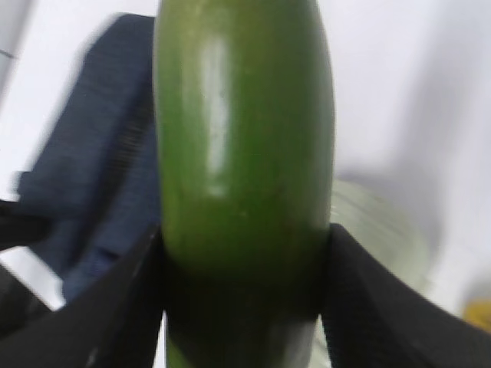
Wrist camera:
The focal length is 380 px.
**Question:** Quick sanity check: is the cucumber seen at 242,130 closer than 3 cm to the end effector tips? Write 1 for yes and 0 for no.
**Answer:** 0

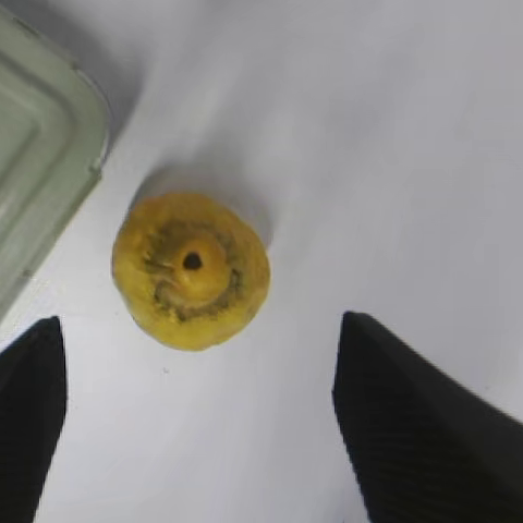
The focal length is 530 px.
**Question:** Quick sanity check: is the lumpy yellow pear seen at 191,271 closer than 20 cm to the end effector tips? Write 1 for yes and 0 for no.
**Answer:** 1

